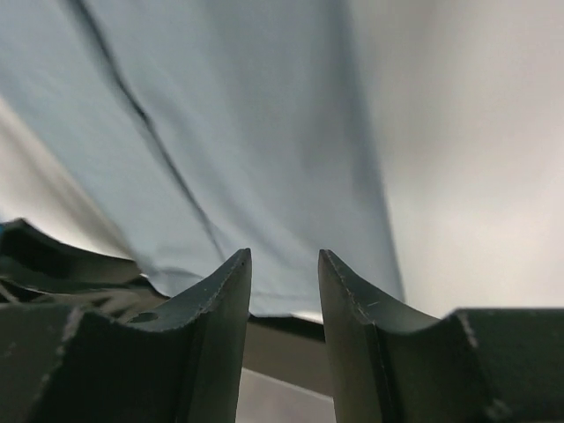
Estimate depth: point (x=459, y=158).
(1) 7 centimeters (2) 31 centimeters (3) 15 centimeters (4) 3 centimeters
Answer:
3
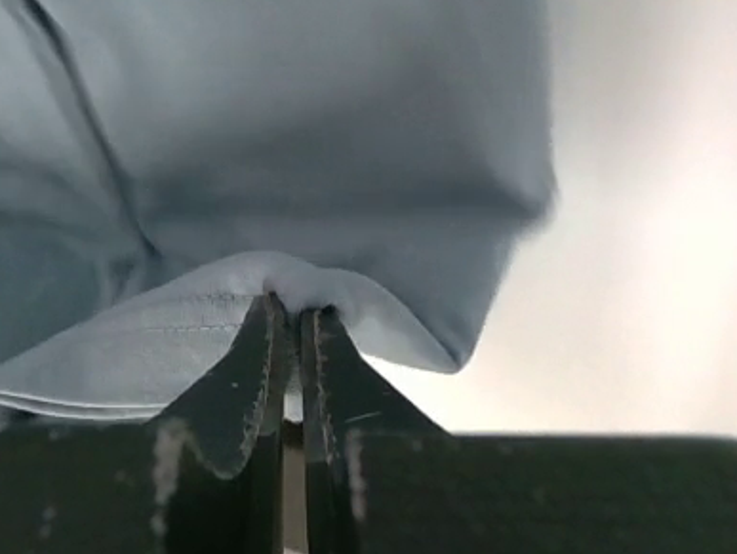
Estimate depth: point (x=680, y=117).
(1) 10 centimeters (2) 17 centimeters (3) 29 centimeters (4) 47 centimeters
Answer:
2
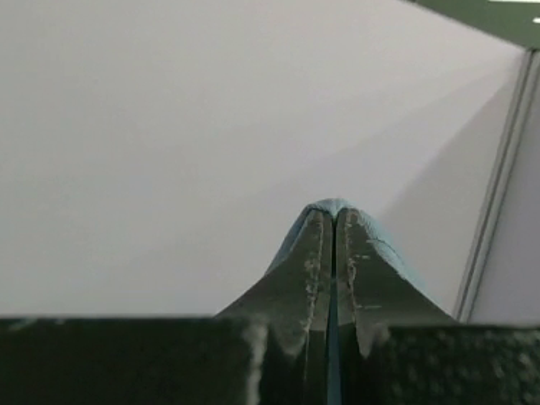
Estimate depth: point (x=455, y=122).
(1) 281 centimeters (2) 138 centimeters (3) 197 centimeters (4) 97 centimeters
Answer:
4
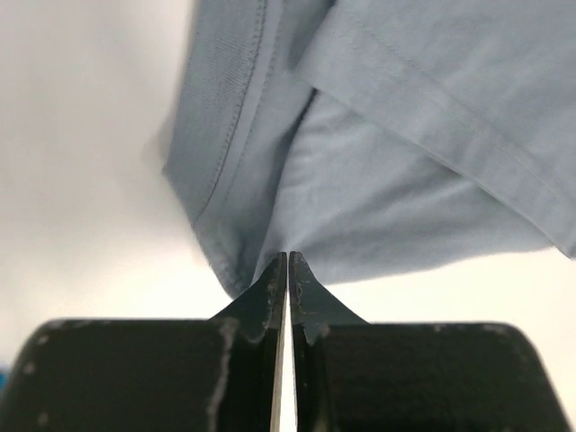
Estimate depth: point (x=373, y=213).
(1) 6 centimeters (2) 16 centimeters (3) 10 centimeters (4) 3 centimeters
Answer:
2
